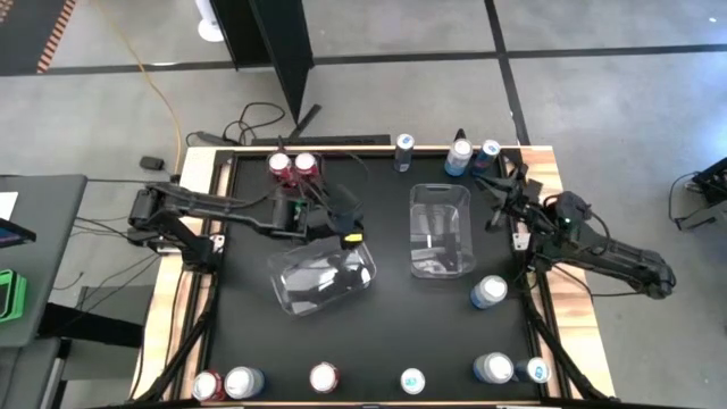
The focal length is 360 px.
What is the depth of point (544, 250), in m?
0.90
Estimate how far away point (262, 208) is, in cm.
68.0
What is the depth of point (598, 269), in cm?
87.8
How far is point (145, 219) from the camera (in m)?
0.67
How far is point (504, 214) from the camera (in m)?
0.78
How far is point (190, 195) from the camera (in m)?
0.66
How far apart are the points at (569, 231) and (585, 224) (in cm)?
7.0
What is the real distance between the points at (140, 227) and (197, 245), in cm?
21.4
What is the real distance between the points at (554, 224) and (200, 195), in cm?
71.7
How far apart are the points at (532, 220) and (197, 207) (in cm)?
69.4
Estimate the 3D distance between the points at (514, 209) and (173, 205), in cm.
69.3
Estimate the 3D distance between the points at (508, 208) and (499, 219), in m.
0.06
